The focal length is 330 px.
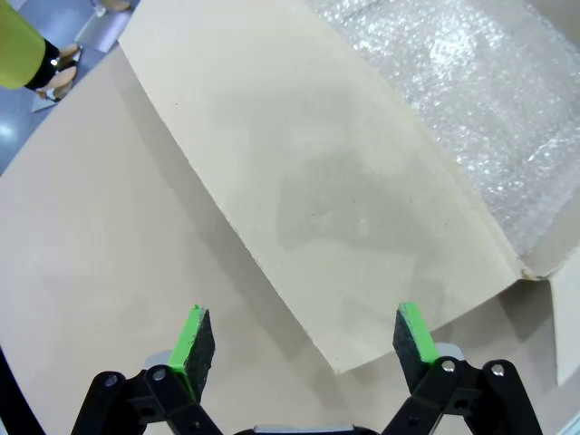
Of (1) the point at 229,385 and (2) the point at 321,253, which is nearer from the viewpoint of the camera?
(2) the point at 321,253

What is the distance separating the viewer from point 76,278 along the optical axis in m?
0.271

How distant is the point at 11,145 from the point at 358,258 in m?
1.979

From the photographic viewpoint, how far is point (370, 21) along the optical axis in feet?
0.803

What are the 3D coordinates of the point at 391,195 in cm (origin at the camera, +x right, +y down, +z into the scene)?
(4.8, -1.3, 14.9)

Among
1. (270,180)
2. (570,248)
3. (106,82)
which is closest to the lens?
(570,248)

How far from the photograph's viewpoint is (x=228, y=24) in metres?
0.178

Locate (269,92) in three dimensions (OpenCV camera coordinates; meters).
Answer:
(-0.011, -0.072, 0.172)

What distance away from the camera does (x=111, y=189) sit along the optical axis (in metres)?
0.273

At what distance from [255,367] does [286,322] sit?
1.81 inches

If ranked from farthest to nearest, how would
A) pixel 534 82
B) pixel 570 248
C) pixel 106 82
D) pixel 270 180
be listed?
pixel 106 82 > pixel 534 82 > pixel 270 180 > pixel 570 248

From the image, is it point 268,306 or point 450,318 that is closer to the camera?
point 450,318

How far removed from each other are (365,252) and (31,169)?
37.3 cm

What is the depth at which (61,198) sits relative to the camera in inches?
11.14

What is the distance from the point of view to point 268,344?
24.0cm

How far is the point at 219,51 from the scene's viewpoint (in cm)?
18.4

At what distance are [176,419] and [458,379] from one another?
3.42 inches

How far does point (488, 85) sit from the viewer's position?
221 millimetres

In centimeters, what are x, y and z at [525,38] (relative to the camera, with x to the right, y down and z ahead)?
(22.3, -17.4, 21.7)

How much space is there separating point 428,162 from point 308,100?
2.68 inches

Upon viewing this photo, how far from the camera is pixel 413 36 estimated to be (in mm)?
237

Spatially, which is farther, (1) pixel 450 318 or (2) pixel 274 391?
(2) pixel 274 391

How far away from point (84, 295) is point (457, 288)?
30.7cm
